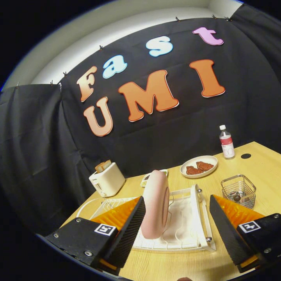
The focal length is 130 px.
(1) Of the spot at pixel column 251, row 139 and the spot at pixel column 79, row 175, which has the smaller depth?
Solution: the spot at pixel column 251, row 139
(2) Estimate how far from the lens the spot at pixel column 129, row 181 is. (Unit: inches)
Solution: roughly 31 inches
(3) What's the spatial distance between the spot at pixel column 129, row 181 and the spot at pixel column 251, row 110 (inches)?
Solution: roughly 37 inches
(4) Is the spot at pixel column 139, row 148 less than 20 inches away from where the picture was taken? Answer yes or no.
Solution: no
